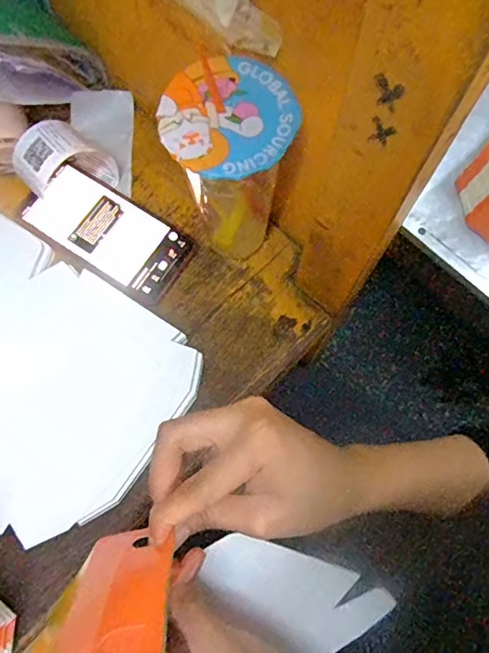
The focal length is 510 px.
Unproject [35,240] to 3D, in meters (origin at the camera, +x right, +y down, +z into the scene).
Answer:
(-0.198, -0.082, 0.486)

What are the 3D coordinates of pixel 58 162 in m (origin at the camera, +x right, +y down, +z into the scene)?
(-0.168, -0.148, 0.464)

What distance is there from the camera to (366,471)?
30.7 cm

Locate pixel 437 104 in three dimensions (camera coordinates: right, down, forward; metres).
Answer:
(0.083, -0.096, 0.221)

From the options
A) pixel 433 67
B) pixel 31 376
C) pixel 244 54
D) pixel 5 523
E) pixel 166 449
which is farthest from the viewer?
pixel 31 376

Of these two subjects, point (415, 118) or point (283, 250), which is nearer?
point (415, 118)

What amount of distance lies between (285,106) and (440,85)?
0.136 metres

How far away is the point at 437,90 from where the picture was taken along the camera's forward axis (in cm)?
21.6

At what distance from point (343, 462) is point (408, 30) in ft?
0.721

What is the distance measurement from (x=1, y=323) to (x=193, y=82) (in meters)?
0.281

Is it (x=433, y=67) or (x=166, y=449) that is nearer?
(x=433, y=67)

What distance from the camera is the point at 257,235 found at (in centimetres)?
49.0

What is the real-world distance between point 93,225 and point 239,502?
12.76 inches

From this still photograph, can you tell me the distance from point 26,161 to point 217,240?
0.190 metres

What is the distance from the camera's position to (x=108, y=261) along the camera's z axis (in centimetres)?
48.2

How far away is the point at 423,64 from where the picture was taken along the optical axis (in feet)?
0.689

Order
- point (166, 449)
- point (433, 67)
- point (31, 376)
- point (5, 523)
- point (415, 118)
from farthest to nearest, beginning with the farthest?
point (31, 376) → point (5, 523) → point (166, 449) → point (415, 118) → point (433, 67)

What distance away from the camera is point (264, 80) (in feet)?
1.107

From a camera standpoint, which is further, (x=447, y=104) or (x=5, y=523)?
(x=5, y=523)

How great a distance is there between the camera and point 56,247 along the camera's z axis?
0.485 meters

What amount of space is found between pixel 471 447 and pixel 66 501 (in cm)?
31.4

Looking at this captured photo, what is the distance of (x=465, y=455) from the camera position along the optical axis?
0.342 metres

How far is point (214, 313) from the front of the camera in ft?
1.566
